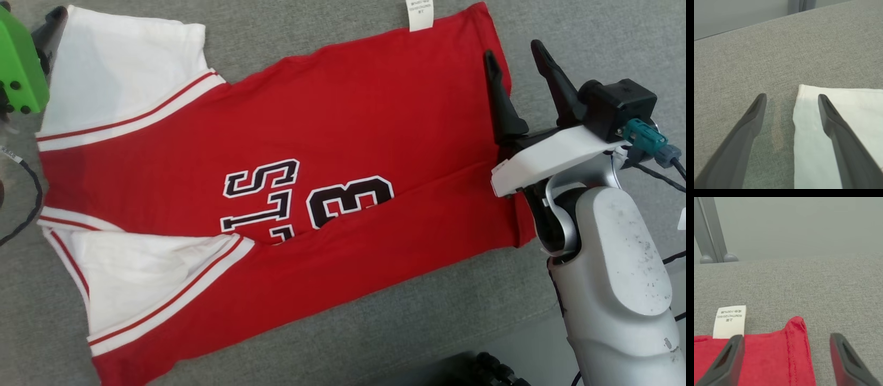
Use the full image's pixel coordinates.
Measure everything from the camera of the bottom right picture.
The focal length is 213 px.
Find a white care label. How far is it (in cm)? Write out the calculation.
Pixel: (729, 322)
Edge pixels: (714, 322), (744, 322)
Span in pixels = 744 - 714 = 30 px
Physical span ≈ 2.6 cm
Depth = focal length × physical span / span in pixels = 213 × 2.6 / 30 = 18.5 cm
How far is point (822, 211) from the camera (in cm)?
51.3
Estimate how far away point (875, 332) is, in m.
0.19
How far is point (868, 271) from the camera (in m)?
0.27
